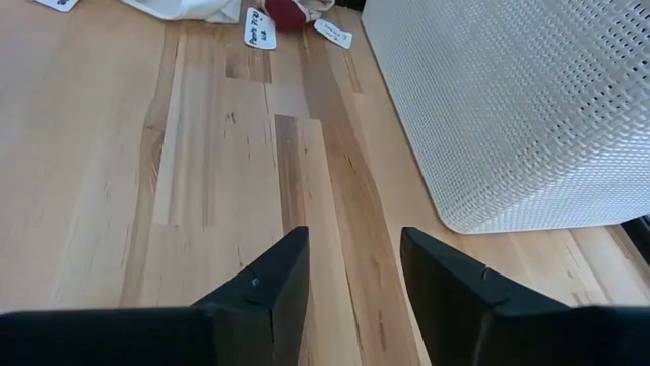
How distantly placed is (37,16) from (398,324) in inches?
15.49

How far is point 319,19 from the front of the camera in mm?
404

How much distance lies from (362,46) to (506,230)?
279 mm

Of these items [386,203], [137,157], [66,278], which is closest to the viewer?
[66,278]

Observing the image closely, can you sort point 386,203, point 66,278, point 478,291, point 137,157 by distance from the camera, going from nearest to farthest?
1. point 478,291
2. point 66,278
3. point 137,157
4. point 386,203

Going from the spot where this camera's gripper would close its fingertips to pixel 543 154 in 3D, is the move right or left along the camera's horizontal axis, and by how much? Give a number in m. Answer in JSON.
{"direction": "right", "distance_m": 0.119}

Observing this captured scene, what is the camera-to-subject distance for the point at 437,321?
0.262ft

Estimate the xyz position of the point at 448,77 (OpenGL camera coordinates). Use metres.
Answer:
(0.100, 0.090, -0.279)

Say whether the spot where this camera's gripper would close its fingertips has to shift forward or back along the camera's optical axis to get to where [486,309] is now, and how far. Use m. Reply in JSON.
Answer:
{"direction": "back", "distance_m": 0.050}

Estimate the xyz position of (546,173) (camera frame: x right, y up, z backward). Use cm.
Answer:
(13.6, 0.7, -20.6)

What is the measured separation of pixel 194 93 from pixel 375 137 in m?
0.175

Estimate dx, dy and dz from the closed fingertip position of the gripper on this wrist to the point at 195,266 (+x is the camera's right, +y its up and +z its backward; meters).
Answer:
(-0.098, -0.035, -0.103)

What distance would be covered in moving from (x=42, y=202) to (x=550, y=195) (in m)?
0.341

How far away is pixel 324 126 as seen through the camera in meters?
0.319

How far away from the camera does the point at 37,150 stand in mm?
217

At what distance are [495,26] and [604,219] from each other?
25.4cm

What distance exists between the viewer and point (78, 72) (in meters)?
0.263

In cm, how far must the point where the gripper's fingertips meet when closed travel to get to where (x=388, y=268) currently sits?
16.0

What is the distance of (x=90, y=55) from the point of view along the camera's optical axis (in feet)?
0.908

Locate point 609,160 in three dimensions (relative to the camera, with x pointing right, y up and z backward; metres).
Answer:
(0.166, 0.014, -0.194)

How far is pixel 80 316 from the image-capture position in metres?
0.035

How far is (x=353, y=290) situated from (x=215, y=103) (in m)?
0.198

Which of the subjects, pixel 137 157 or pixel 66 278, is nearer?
pixel 66 278

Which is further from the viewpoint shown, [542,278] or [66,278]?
[542,278]

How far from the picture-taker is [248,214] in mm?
244

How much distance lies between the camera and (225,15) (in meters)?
0.329

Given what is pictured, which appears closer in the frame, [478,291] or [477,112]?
[478,291]
